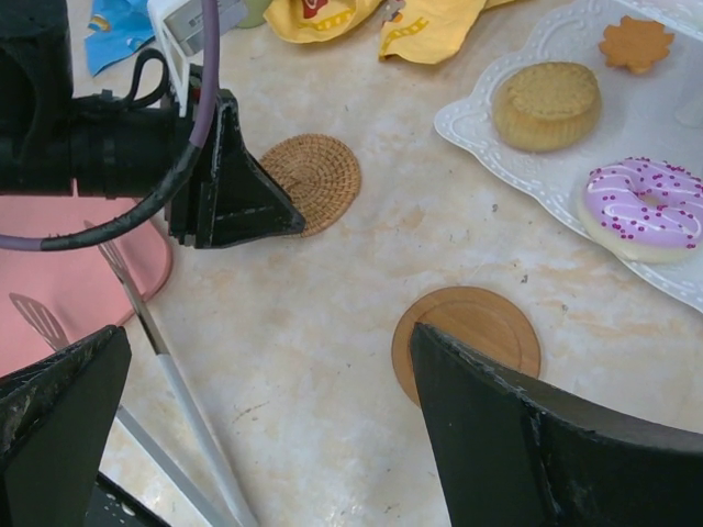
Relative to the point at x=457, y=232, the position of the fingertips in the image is lower.
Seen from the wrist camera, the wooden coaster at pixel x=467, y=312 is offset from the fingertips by 12.7 cm right.
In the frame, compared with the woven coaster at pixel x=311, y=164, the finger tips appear lower.
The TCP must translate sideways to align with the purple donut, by 21.6 cm right.
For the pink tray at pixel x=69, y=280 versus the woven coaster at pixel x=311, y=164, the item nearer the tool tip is the woven coaster.
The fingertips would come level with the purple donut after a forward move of 12.2 cm.
